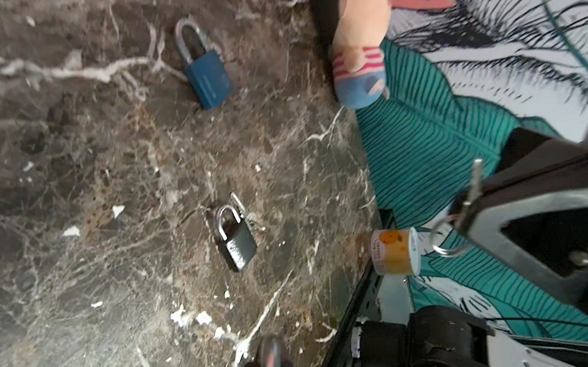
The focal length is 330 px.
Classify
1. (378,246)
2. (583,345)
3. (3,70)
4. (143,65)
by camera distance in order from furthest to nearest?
(583,345)
(378,246)
(143,65)
(3,70)

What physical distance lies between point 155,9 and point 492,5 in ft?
1.654

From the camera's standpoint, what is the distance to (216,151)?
0.270m

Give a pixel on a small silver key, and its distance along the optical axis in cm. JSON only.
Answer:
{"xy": [475, 186], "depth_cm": 14.6}

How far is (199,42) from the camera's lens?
10.27 inches

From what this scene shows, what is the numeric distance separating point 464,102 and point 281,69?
14.09 inches

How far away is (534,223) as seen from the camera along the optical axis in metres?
0.176

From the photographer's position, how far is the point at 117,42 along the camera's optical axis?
0.668ft

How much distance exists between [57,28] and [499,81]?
1.941ft

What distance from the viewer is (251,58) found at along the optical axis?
13.10 inches

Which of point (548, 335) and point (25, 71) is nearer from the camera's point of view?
point (25, 71)

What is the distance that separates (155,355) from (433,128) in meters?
0.566

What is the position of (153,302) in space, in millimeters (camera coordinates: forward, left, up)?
(201, 91, -71)

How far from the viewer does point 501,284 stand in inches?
26.16

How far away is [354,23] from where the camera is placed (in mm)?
440

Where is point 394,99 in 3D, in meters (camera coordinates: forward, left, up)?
(0.622, -0.181, 0.144)

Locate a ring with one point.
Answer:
[444, 241]

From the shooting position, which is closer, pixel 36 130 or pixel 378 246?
pixel 36 130

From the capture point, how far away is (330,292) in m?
0.418
